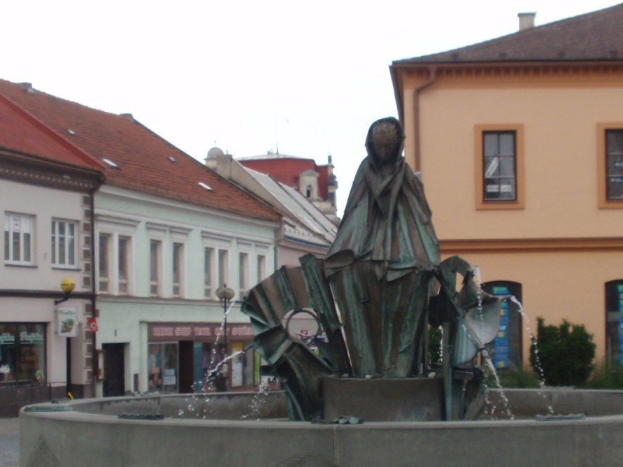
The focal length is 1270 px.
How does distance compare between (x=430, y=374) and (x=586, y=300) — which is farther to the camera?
(x=586, y=300)

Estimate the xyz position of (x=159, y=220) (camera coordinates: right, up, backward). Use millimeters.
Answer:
(-5254, 439, -44557)

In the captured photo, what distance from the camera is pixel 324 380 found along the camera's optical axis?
9.68 m

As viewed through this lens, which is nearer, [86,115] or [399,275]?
[399,275]

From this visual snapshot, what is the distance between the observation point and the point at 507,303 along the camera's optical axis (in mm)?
31569

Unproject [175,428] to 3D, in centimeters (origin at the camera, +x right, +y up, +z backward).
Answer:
(-76, -109, -708)

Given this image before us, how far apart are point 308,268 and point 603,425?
11.6 feet

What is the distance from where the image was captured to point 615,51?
33.1 meters

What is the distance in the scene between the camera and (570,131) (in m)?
33.1

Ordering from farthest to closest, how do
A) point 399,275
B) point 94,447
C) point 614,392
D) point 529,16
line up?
point 529,16, point 614,392, point 399,275, point 94,447

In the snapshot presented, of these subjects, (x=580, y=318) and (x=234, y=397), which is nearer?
(x=234, y=397)

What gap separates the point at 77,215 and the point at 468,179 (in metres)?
12.6

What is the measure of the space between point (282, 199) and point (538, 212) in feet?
100

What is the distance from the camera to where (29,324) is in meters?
36.2

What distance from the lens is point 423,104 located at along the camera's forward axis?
110 ft

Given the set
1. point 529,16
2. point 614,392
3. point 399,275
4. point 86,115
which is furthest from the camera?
point 86,115

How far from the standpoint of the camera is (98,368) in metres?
39.5

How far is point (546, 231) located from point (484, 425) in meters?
26.7

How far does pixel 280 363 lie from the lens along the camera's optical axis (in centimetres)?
995

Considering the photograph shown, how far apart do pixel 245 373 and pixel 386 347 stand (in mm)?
42246

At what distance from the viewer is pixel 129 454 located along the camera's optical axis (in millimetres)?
7266

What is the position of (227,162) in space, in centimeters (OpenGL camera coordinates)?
(-388, 329, -5956)

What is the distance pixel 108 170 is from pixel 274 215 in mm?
14475
